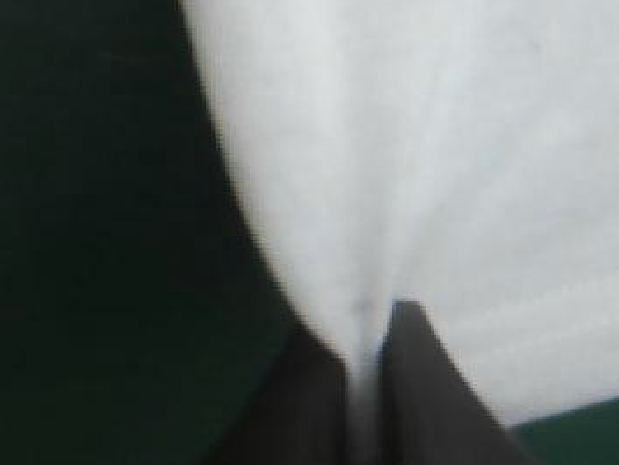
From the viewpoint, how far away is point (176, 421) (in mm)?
174

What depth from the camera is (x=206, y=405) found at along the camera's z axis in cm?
17.4

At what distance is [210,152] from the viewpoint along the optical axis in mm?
155

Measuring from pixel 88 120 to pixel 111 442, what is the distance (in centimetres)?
6.3

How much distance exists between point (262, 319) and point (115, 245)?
31 millimetres

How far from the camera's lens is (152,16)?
0.145m

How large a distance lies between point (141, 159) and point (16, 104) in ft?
0.073

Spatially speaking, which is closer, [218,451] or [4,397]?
[218,451]

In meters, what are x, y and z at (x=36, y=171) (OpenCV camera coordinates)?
(-0.046, -0.011, 0.151)

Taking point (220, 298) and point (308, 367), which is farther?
point (220, 298)

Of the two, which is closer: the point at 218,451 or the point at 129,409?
the point at 218,451

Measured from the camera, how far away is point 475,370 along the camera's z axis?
0.604 feet

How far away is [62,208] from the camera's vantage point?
15.4 cm

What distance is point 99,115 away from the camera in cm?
14.9

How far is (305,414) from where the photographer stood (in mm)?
89

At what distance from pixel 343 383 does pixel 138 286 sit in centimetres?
7.4

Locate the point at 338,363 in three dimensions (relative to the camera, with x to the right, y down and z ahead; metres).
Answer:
(0.003, 0.015, 0.099)
